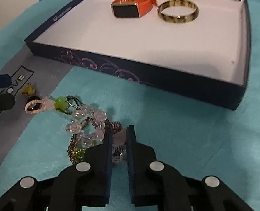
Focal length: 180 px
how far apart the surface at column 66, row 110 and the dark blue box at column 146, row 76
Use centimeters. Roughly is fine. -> 9
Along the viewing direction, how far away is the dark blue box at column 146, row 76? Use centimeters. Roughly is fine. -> 16
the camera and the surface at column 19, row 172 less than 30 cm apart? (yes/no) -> yes
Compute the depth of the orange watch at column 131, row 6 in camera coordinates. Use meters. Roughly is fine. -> 0.23
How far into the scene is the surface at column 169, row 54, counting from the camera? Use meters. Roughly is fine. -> 0.19
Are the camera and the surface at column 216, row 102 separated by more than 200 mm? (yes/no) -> no
